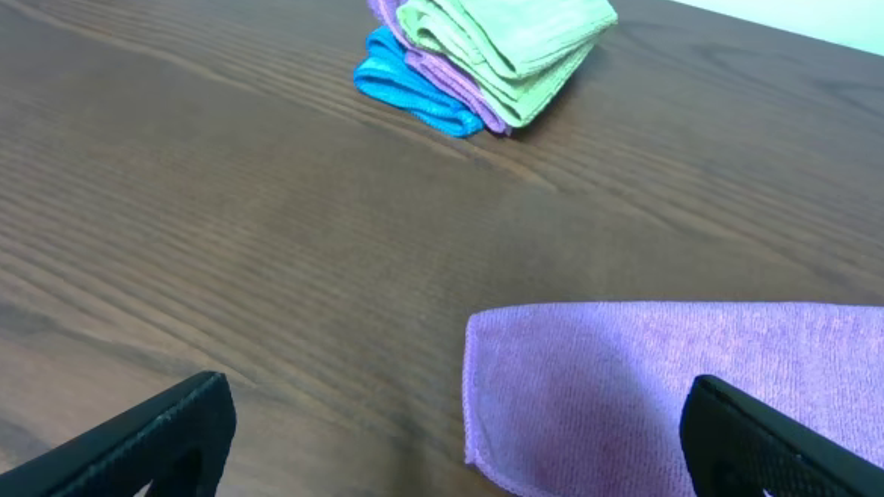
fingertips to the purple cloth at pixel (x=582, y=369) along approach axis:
94 mm
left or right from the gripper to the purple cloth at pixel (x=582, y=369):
right
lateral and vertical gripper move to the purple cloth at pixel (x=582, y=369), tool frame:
57 mm to the right; 77 mm down
